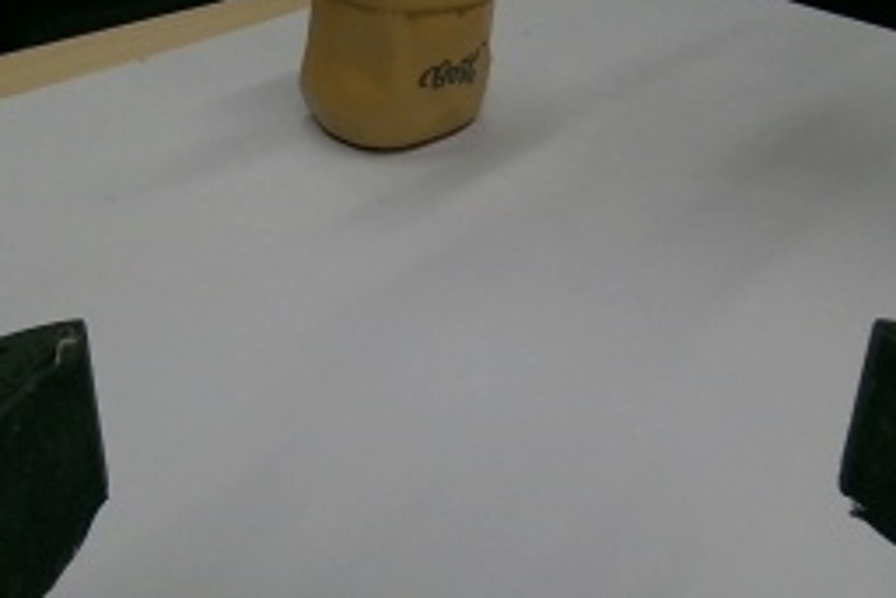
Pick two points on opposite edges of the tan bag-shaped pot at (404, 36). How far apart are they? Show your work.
Actual span ≈ 7.6 cm
Edges: (306, 38), (488, 38)
Span in the image = 488 - 306 = 182 px
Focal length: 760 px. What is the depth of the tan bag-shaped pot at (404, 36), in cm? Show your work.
Depth = focal length * actual span / span in the image = 760 * 7.6 / 182 = 31.7 cm
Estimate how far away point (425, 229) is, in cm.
28.6
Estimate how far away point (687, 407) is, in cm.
22.4
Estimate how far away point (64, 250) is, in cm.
26.2
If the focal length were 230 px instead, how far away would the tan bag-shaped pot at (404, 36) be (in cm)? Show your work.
Depth = focal length * actual span / span in the image = 230 * 7.6 / 182 = 9.6 cm
